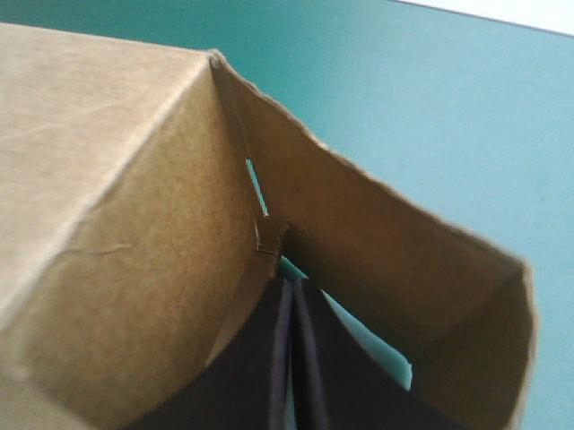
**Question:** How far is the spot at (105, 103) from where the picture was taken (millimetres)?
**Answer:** 102 mm

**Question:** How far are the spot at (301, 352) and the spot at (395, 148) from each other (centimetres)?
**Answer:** 25.1 cm

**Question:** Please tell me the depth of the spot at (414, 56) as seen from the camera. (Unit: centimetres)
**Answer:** 34.9 cm

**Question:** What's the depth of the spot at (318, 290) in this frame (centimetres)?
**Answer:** 11.0 cm

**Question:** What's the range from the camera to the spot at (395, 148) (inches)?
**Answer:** 12.6 in

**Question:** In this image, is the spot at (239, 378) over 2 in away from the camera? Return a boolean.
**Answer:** true

